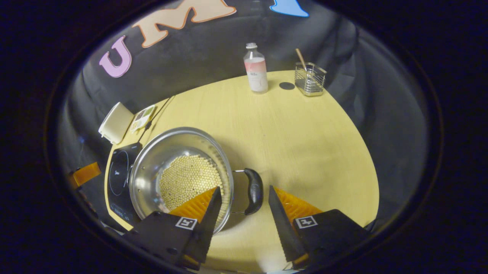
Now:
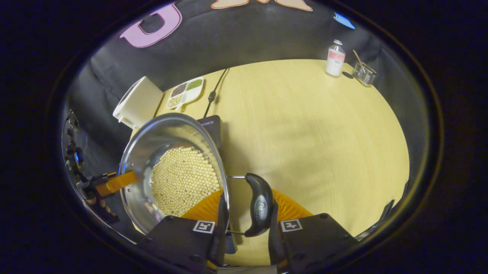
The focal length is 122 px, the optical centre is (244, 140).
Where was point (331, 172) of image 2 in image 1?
[316, 172]
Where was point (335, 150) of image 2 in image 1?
[320, 154]
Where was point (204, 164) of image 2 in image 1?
[210, 167]
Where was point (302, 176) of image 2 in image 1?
[291, 176]
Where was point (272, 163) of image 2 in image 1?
[266, 165]
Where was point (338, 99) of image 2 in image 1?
[324, 110]
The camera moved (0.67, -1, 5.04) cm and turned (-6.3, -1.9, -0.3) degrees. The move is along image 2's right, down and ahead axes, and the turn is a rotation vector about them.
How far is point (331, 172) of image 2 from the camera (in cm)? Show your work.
Same point in image 1: (316, 172)
Lens distortion: too large to triangulate
Estimated depth ≈ 16.7 cm
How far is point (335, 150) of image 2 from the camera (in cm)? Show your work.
Same point in image 1: (320, 154)
Lens distortion: too large to triangulate
Estimated depth ≈ 18.2 cm
